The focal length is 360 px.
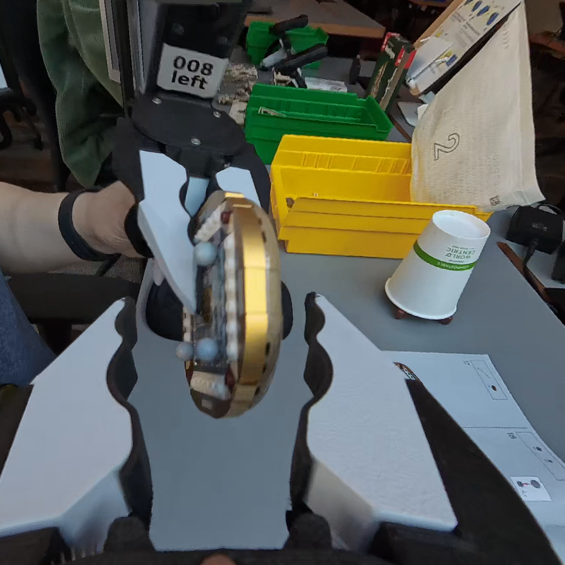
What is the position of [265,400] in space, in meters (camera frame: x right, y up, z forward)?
(-0.020, -0.128, 0.376)

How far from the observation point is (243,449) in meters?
0.329

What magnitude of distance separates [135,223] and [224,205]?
0.095 metres

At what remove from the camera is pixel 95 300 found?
19.26 inches

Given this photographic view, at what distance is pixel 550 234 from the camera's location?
27.37 inches

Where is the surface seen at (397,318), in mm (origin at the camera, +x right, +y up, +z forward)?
(146, -54, 510)

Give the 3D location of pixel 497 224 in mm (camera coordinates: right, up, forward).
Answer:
(380, 95, 757)

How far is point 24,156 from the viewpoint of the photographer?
2.075m

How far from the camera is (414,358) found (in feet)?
1.510

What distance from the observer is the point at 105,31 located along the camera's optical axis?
701 mm

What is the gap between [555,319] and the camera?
56.5 cm

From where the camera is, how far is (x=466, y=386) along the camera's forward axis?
0.440 meters

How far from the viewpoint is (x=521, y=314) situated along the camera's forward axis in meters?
0.561

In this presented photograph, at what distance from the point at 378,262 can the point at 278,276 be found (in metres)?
0.496
